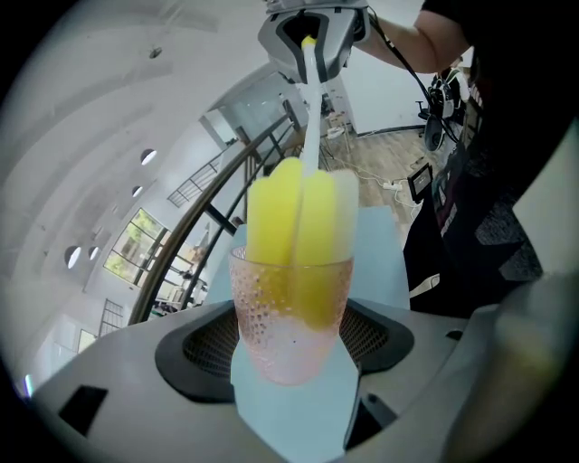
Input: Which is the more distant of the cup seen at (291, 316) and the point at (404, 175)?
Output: The point at (404, 175) lies farther out.
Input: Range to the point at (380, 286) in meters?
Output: 0.33 m.
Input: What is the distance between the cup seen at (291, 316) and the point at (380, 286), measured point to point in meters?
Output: It comes to 0.39 m.
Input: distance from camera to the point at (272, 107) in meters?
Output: Maybe 3.71 m.
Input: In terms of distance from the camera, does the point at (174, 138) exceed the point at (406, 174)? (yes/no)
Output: yes
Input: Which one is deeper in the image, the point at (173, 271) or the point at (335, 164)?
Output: It would be the point at (173, 271).
